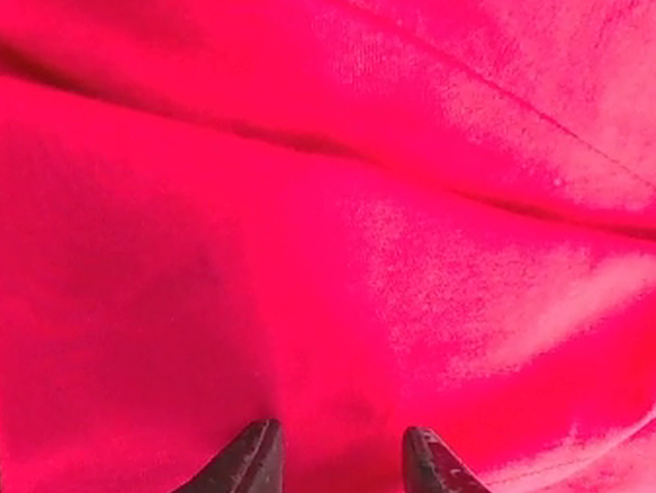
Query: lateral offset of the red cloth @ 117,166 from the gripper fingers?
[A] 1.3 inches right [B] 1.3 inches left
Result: B
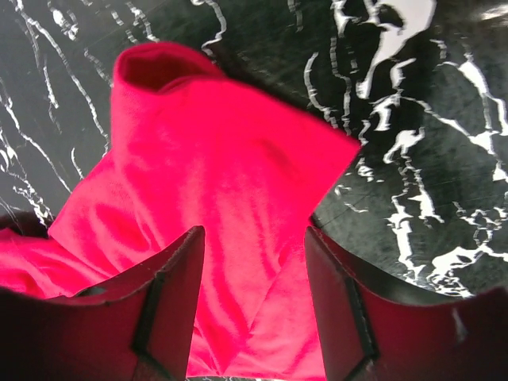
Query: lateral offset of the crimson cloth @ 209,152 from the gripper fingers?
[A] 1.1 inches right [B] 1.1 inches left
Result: B
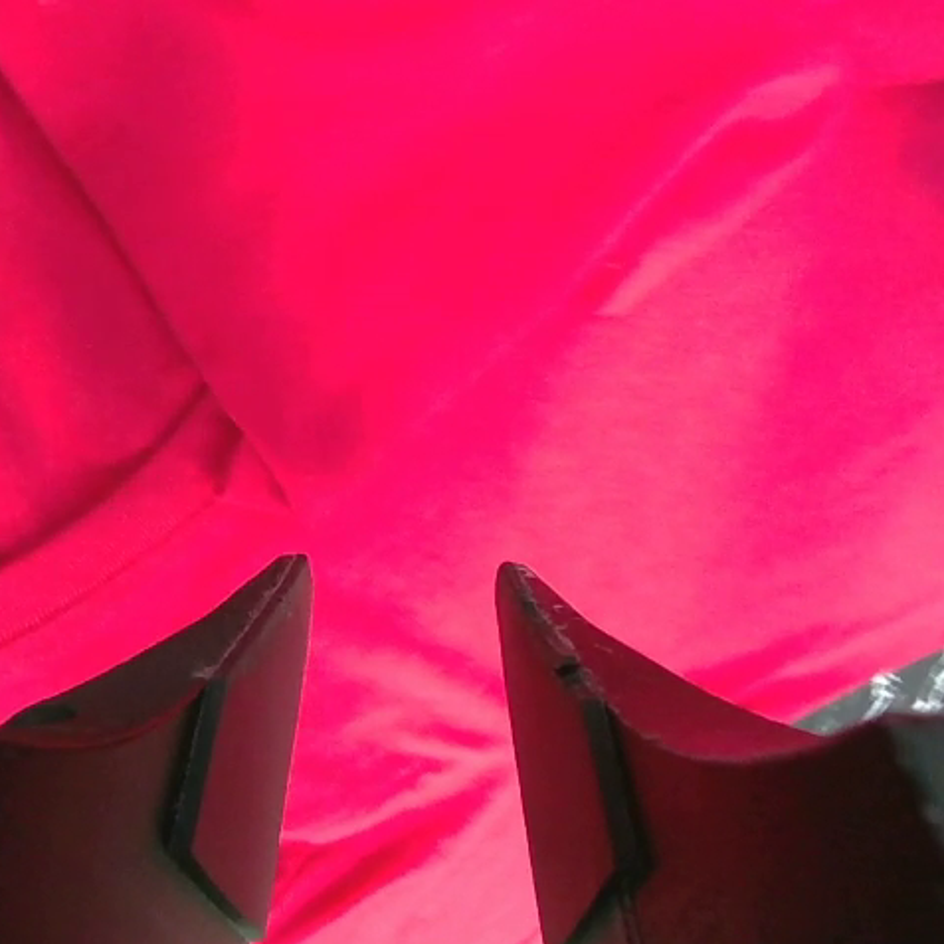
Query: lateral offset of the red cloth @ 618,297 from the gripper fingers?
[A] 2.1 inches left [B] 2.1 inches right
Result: B
